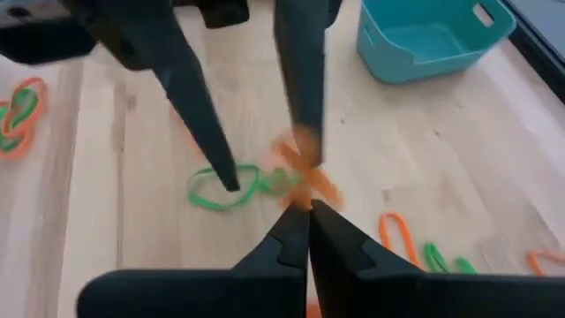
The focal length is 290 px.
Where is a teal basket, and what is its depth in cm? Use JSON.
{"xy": [425, 38], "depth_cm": 36.8}
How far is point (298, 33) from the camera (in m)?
0.09
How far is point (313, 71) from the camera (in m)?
0.09
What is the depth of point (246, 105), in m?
0.31
